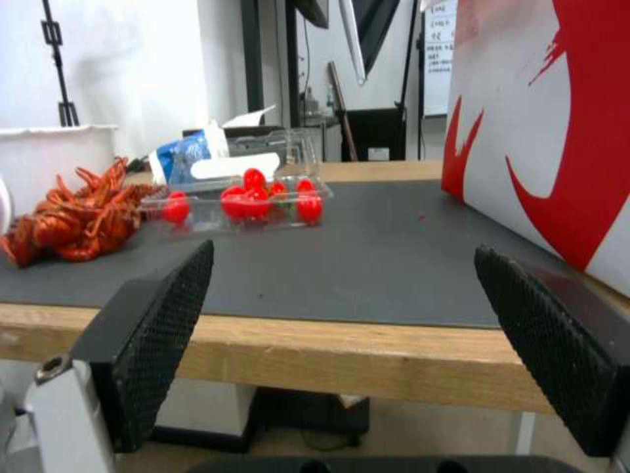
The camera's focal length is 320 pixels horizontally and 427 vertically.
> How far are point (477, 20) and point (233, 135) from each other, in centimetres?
About 53.4 centimetres apart.
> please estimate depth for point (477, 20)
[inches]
The depth is 12.2 inches.
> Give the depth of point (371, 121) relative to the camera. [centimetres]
Depth: 262.3 centimetres.
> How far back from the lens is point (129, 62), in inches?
Close to 32.9 inches.
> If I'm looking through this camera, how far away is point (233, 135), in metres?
About 0.719 metres.
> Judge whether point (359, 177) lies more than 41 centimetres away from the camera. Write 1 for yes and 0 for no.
1
